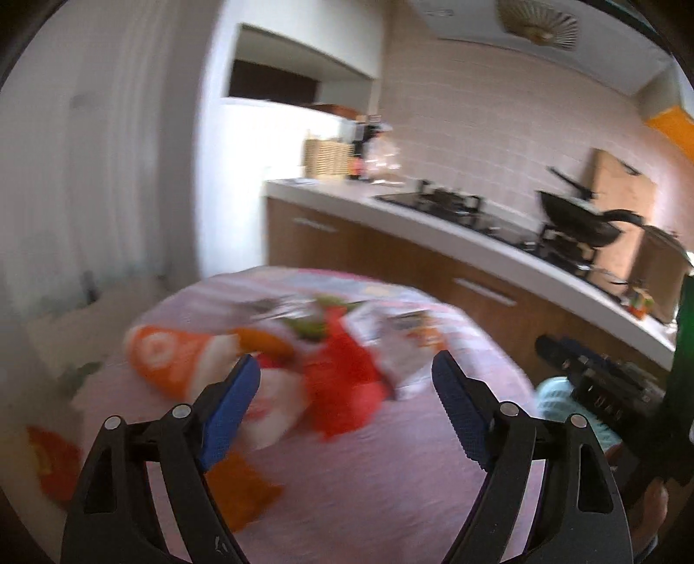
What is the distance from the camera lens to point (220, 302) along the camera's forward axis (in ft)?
1.221

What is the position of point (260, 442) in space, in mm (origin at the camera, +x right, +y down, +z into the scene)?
(-79, 139, 202)

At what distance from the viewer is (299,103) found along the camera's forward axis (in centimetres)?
109.4

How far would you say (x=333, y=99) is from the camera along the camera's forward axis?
112.0cm

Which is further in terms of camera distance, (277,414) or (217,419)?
(277,414)

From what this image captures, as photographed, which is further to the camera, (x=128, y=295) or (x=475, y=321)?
(x=128, y=295)

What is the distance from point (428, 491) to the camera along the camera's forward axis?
0.632 feet

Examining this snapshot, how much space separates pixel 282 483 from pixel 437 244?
0.517 meters

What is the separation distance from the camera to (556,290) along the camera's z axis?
0.421m

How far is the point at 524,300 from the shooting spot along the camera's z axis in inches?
18.95

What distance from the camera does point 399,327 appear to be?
0.335m

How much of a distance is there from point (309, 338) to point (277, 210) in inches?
22.92

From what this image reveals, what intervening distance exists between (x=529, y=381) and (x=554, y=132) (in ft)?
2.968

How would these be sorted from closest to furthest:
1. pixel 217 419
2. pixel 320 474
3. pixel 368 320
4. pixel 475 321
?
pixel 217 419
pixel 320 474
pixel 368 320
pixel 475 321

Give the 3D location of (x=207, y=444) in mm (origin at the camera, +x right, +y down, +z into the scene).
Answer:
(-42, 47, 62)

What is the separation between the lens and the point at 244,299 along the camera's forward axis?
388mm

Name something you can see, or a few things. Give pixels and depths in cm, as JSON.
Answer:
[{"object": "orange cup", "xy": [174, 360], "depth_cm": 21.9}, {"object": "basket", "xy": [553, 397], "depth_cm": 41.2}, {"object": "orange wrapper", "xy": [243, 490], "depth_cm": 16.0}, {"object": "red bag", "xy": [343, 386], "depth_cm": 22.4}]

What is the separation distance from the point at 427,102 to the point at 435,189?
50.0 cm
